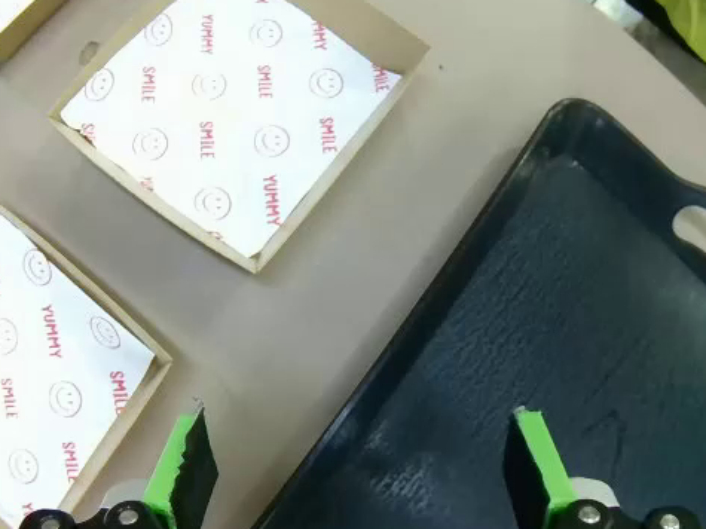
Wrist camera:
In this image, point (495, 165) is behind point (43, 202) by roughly 3.8 centimetres.
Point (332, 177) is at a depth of 26.5 centimetres.
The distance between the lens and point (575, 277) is 27.0 centimetres.
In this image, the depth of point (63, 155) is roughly 25.0 centimetres.
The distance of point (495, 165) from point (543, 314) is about 8.3 centimetres.
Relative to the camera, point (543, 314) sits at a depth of 26.4 centimetres.
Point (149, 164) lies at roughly 25.5 centimetres from the camera.
